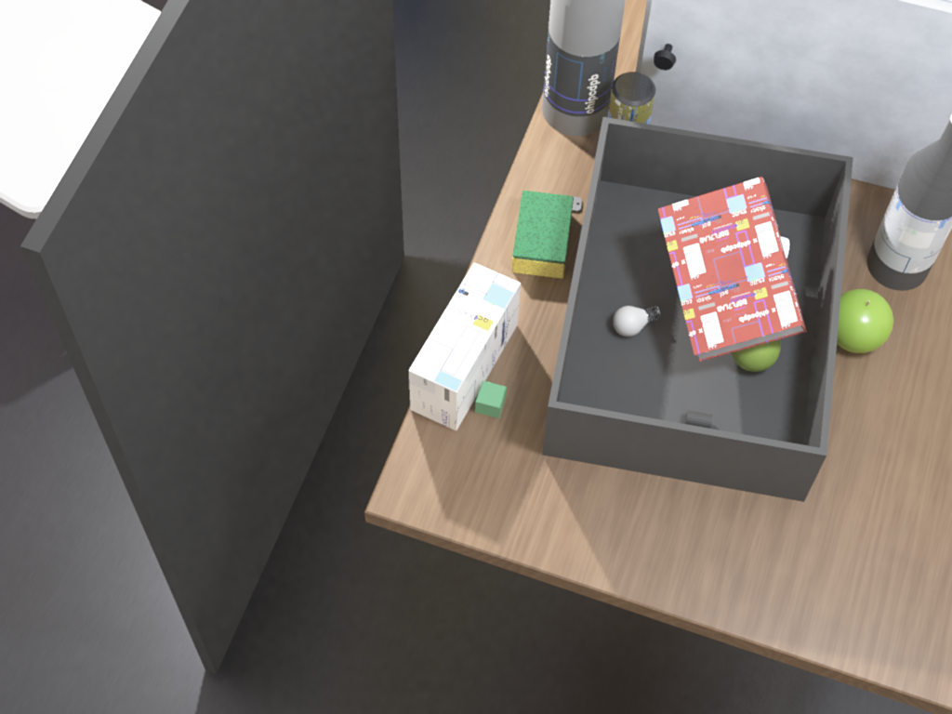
<question>What's the 3D distance the cube at [490, 399] to the bulb at [633, 319] (metres)? No need to be exact. Just the number.</question>
<answer>0.2</answer>
<question>What's the 3D distance the cap at [698, 419] to the book at [731, 270] (metres)? No need to be exact. Just the number.</question>
<answer>0.2</answer>
<question>What's the 3D distance the spot at pixel [747, 363] to the spot at pixel [694, 191] (metres)? No need to be exact. Just the number.</question>
<answer>0.3</answer>
<question>What's the 3D distance the spot at pixel [596, 576] to the spot at pixel [911, 434] (metres)? No need to be exact. Just the number.</question>
<answer>0.4</answer>
<question>What's the 3D distance the spot at pixel [773, 287] to the spot at pixel [761, 14] (metres)? No need to be exact. Just the number.</question>
<answer>0.3</answer>
